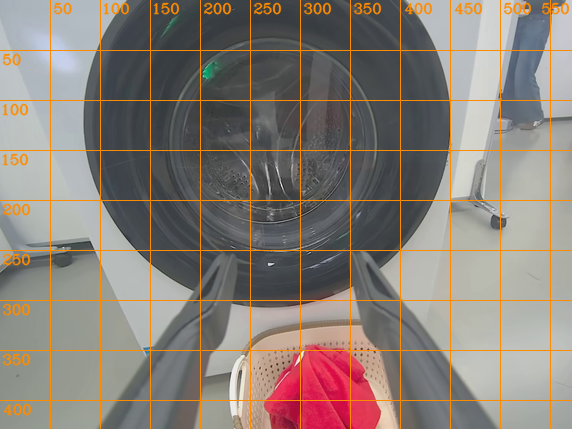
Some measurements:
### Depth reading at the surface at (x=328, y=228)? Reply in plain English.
Close to 46.8 cm.

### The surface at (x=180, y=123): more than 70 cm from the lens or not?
No.

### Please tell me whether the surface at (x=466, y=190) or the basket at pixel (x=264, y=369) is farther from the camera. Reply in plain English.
Farther: the surface at (x=466, y=190)

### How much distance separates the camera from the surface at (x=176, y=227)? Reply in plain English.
The depth is 42.6 cm.

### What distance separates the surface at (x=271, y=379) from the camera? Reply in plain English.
Its depth is about 52.1 cm.

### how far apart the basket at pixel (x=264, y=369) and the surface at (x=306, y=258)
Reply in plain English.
22.8 cm

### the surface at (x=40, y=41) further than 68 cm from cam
No.

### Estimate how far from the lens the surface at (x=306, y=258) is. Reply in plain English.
That's 46.8 cm.

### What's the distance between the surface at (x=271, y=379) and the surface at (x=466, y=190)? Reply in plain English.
Roughly 113.0 cm.

